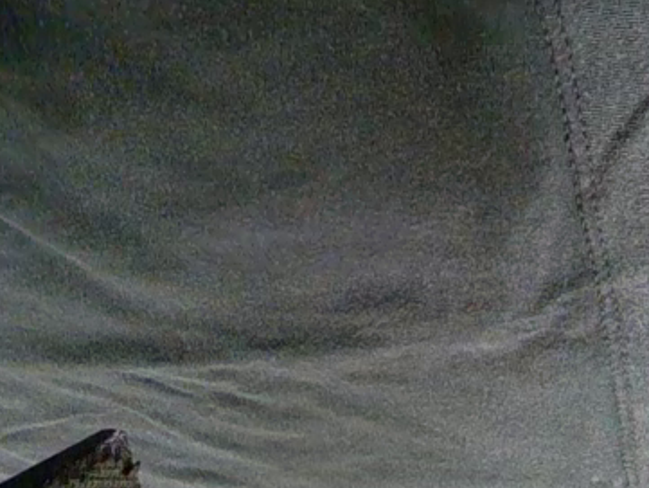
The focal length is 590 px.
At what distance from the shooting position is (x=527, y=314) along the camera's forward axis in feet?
0.459

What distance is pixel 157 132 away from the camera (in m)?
0.147

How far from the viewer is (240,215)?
153 millimetres

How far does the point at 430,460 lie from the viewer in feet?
0.599

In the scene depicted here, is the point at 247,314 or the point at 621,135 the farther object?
the point at 247,314

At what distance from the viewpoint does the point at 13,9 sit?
0.470 ft

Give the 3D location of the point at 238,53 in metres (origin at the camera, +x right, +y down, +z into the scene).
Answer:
(-0.018, -0.041, 0.130)

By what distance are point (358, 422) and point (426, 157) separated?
0.096 metres

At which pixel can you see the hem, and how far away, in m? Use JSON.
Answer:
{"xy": [626, 290], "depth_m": 0.128}

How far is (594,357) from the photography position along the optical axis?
0.140 metres

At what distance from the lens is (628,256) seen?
0.123m

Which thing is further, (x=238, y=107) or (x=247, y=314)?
(x=247, y=314)

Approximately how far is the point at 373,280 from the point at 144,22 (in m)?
0.079

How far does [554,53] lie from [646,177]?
0.108ft

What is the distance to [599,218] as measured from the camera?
12.1cm

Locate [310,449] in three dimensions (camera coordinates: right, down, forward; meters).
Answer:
(-0.004, 0.070, 0.201)

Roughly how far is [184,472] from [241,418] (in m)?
0.049

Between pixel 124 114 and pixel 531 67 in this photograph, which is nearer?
pixel 531 67
